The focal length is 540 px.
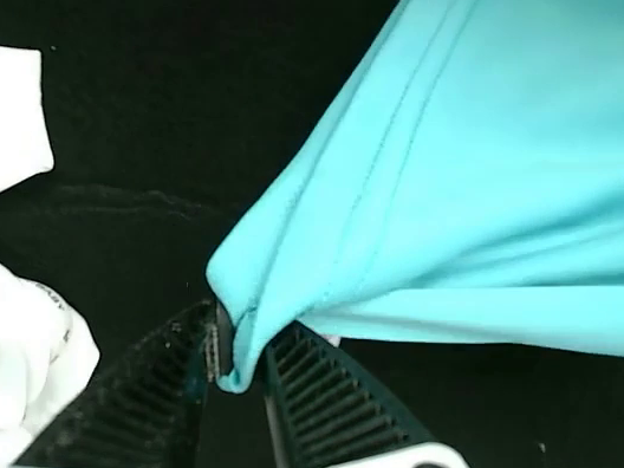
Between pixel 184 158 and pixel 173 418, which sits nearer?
pixel 173 418

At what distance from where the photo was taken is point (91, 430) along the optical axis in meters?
0.083

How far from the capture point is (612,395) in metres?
0.219

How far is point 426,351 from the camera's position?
21.2 centimetres

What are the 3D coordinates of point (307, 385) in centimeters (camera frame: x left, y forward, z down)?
(0.1, 10.1, 2.8)

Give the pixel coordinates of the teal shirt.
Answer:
(485, 197)

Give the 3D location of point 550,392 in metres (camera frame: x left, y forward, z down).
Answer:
(-0.094, 0.218, 0.063)

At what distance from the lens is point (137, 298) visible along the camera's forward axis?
204 mm

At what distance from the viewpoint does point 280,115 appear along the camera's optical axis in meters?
0.189

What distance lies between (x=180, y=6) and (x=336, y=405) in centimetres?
14.4

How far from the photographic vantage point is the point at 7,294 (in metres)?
0.184

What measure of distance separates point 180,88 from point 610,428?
213 mm

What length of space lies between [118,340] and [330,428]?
142 millimetres

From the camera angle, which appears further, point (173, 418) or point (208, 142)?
point (208, 142)

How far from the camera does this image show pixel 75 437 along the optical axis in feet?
0.266

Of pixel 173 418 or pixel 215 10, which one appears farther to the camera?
pixel 215 10

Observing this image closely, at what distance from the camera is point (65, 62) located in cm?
18.3

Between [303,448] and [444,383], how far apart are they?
0.467 feet
